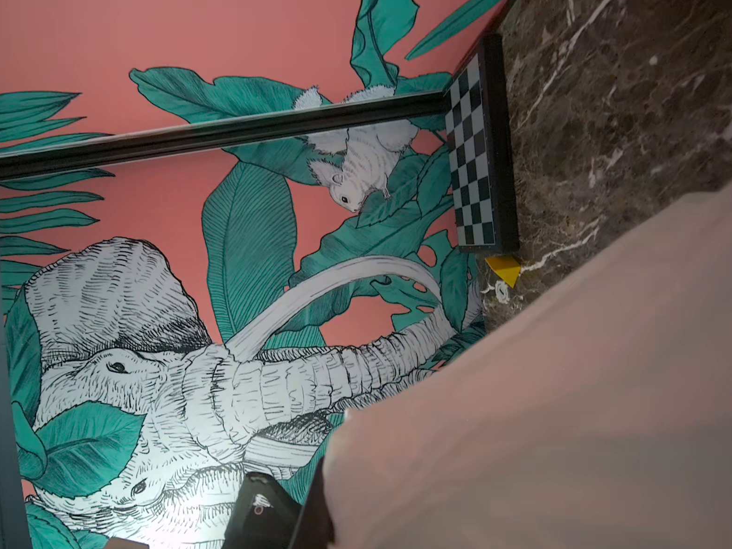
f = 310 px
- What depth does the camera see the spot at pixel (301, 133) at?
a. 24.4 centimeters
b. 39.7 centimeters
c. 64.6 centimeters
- c
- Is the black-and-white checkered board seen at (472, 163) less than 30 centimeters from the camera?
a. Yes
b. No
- b
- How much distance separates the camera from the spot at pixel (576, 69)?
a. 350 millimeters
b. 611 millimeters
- a
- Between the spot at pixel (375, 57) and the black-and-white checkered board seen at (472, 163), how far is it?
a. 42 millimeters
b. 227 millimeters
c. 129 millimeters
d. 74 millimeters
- b
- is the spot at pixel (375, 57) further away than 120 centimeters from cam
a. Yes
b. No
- b
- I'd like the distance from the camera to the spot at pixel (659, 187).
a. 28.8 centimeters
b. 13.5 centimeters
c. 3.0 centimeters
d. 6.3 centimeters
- a
